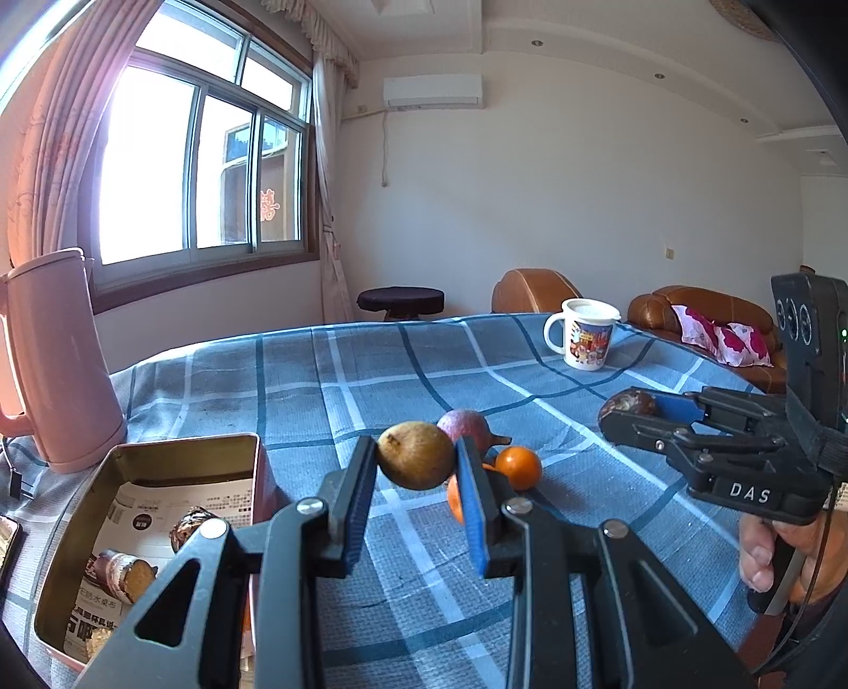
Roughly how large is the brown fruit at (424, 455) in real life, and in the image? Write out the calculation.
Physical size: about 2.7 cm
Edge pixels: (377, 455), (455, 455)
Size in the image = 455 - 377 = 78 px
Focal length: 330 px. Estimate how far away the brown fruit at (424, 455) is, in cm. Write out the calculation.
Depth = focal length * physical size / size in the image = 330 * 2.7 / 78 = 11.4 cm
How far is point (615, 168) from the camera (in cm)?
191.8
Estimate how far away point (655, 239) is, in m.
2.049
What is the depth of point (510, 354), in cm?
49.5
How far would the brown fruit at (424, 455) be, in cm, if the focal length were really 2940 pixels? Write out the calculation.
Depth = focal length * physical size / size in the image = 2940 * 2.7 / 78 = 101.8 cm
